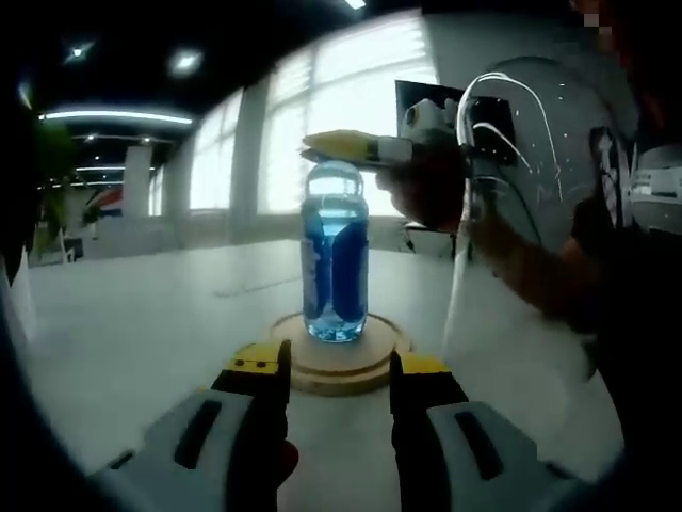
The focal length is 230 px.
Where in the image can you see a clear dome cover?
(533, 128)

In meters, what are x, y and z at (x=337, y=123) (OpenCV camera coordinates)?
(-0.063, -0.988, 1.588)

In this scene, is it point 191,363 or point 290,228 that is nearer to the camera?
point 191,363

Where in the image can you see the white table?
[139,320]

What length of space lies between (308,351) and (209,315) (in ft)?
0.61

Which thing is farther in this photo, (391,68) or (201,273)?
(391,68)

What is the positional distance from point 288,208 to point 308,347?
183.3 centimetres

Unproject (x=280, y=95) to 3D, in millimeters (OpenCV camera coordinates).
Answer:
(-686, -1626, 1927)

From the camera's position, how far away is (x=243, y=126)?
2.30 metres

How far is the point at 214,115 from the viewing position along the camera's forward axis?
277.7cm

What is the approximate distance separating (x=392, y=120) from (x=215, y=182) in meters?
2.50

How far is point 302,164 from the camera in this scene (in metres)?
1.81

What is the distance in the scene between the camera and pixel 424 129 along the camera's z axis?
21.8 cm

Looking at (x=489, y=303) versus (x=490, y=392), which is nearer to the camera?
(x=490, y=392)

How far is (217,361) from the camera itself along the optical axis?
186 mm

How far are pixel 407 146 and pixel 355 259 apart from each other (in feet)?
0.39

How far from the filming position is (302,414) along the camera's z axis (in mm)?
136

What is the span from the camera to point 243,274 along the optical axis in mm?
533

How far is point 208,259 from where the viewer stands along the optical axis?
2.264 feet
